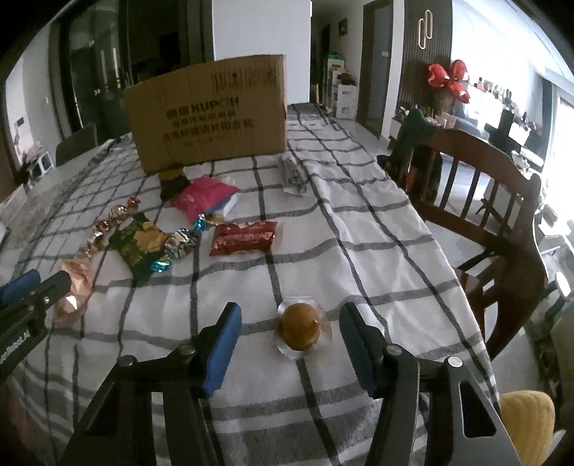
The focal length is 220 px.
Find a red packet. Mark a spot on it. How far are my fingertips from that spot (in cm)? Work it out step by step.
Where the fingertips would meet: pixel (292, 307), depth ≈ 12.9 cm
Red packet: pixel (244, 237), depth ≈ 16.4 cm
Ahead = object depth − fingertip depth = 16.4 − 12.9 = 3.5 cm
Right of the fingertips ≈ -3.5 cm
Down from the fingertips ≈ -4.4 cm
Distance = √(ahead² + right² + down²) = √(3.5² + (-3.5)² + (-4.4)²) = 6.6 cm
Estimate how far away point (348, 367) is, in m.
0.11
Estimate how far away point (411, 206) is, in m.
0.21
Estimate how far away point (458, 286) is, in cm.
14.1
